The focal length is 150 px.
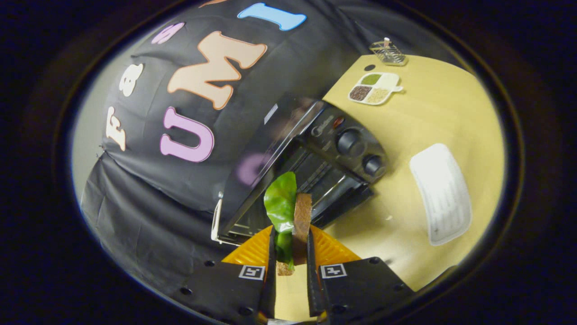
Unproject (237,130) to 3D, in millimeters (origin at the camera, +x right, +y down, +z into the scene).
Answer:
(-233, -188, 590)

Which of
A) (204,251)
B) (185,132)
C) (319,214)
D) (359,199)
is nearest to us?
(359,199)

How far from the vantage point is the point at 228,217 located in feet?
0.728

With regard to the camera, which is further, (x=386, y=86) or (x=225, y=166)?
(x=225, y=166)

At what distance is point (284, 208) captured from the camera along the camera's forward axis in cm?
12.8

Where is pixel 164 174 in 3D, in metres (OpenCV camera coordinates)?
(-0.735, 0.039, 0.619)

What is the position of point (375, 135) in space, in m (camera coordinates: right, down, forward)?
(0.193, -0.087, 0.293)

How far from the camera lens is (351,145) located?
154 millimetres

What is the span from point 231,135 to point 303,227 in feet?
1.957

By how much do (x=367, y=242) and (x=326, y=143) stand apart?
214 millimetres

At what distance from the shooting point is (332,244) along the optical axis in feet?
0.306

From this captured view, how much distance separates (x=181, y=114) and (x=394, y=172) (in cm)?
76.0

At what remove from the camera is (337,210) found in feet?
0.851

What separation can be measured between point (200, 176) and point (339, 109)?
30.98 inches

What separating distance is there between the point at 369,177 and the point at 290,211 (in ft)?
0.515

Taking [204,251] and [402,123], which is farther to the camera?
[204,251]

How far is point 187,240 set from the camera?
0.612 meters

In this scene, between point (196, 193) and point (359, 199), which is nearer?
point (359, 199)

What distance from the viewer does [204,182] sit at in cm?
71.8

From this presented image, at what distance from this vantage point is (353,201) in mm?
244

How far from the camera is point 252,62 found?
0.409m

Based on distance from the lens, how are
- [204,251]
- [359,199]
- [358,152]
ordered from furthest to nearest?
[204,251]
[359,199]
[358,152]

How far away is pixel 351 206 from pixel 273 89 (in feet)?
1.777
